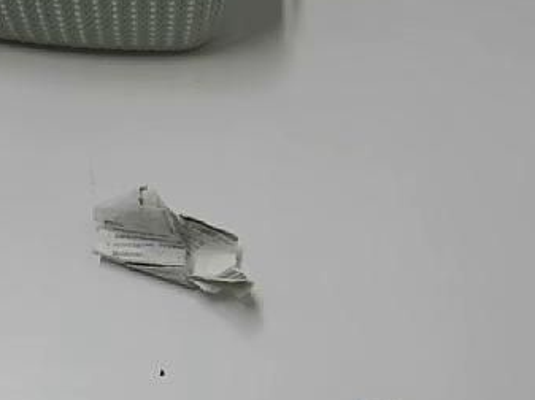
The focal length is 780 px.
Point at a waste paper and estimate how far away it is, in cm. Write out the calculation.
Position in the image: (170, 245)
Edge pixels: (94, 213), (242, 262)
Apparent size = √((242 − 94)² + (262 − 213)²) = 156 px
Real size ≈ 7.9 cm
Depth = focal length × real size / apparent size = 780 × 7.9 / 156 = 39.5 cm
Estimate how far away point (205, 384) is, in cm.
35.9
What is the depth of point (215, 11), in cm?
45.4
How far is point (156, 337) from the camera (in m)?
0.372
